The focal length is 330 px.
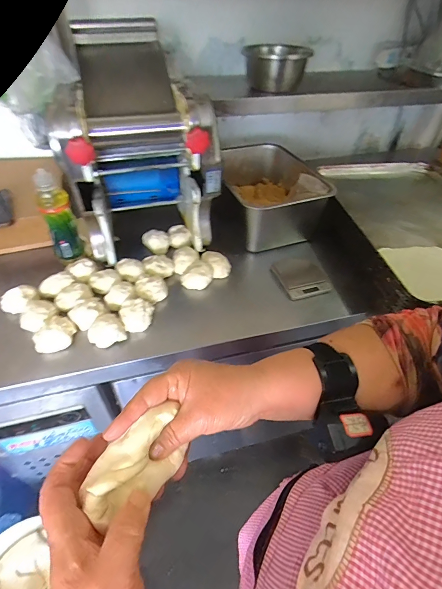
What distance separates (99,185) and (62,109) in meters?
0.216

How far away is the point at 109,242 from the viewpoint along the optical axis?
0.766 metres

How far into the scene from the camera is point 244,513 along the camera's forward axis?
45.67 inches

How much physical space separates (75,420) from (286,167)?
3.002 ft

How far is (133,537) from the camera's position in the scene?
204 millimetres

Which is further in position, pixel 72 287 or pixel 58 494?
pixel 72 287

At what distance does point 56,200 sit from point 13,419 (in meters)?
0.469

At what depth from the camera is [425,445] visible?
22.2cm

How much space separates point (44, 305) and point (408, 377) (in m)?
0.666

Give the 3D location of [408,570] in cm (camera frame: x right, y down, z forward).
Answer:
(9.9, 14.6, 17.4)

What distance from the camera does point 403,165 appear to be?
109.8cm

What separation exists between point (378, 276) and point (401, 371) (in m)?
0.496

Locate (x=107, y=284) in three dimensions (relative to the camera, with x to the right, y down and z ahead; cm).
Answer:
(-25.4, -2.2, 73.4)

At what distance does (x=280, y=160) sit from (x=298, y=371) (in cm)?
87.7

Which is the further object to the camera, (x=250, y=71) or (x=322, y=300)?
(x=250, y=71)

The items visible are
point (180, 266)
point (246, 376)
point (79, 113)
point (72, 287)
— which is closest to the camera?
point (246, 376)

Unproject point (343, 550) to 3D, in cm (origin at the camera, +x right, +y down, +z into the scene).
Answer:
(7.7, 16.2, 20.8)

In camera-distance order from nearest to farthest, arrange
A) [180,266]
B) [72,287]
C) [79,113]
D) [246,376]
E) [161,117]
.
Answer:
[246,376] < [79,113] < [161,117] < [72,287] < [180,266]

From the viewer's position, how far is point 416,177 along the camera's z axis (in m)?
1.097

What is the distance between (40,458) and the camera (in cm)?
83.3

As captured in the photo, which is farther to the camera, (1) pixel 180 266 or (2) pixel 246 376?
(1) pixel 180 266

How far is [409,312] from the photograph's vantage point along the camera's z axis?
338mm

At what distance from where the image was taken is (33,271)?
852mm
